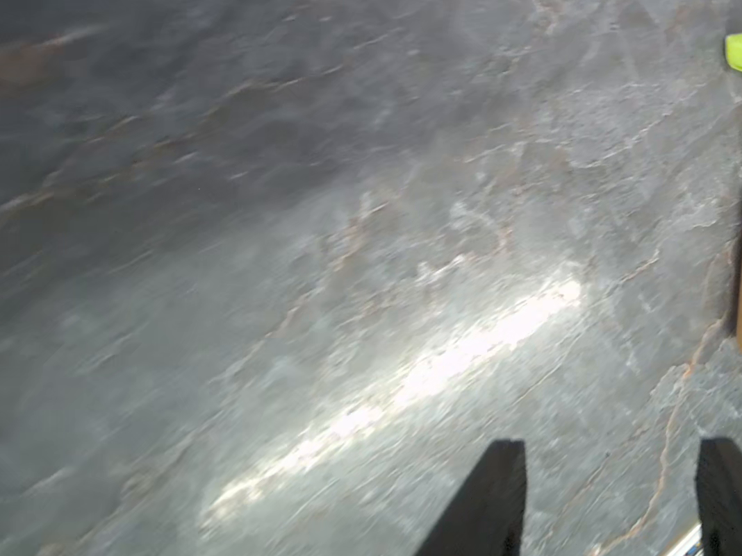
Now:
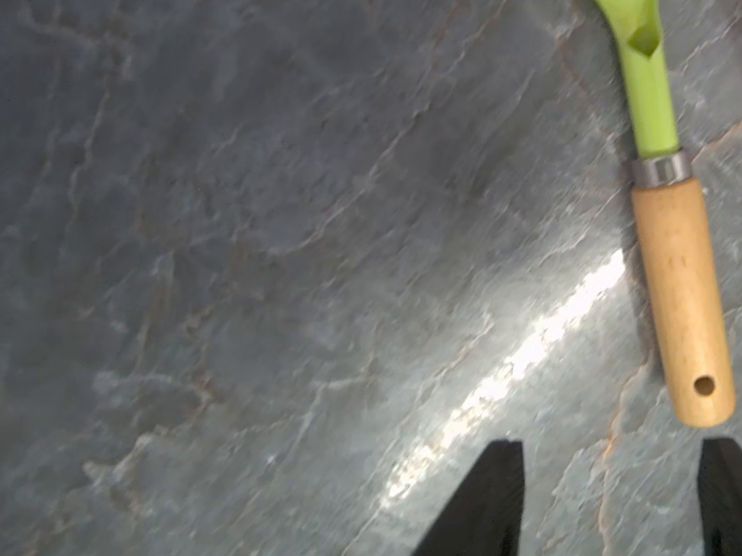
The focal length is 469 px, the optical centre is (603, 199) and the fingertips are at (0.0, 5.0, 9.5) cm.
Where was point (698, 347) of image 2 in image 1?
out of view
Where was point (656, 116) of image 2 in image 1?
out of view
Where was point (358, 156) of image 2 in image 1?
[631, 126]
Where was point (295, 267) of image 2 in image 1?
[579, 178]
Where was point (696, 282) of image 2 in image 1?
out of view
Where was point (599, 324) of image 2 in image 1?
[705, 281]
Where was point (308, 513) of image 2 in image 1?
[521, 352]
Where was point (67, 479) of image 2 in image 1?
[406, 269]
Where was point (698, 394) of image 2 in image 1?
out of view
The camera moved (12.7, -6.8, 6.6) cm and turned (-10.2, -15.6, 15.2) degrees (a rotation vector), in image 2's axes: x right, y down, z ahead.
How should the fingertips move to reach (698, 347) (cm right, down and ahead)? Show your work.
Match in image 1: out of view, so can't triangulate
Depth: about 14.9 cm
Right of the camera: about 3.0 cm
Down from the camera: about 4.4 cm
Offset = (right, down, depth) - fingertips = (3.0, 4.4, 14.9) - (0.0, 5.0, 9.5) = (3.0, -0.6, 5.4) cm
Between the fingers? no
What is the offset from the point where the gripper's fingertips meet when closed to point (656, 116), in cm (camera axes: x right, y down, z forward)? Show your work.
Match in image 1: out of view, so can't triangulate
Depth: about 14.3 cm
Right of the camera = (x - centre x) * depth / focal length = (656 - 603) * 14.3 / 469 = 1.6 cm
Down from the camera = (y - centre y) * depth / focal length = (116 - 199) * 14.3 / 469 = -2.5 cm
Offset = (right, down, depth) - fingertips = (1.6, -2.5, 14.3) - (0.0, 5.0, 9.5) = (1.6, -7.5, 4.8) cm
Between the fingers? no
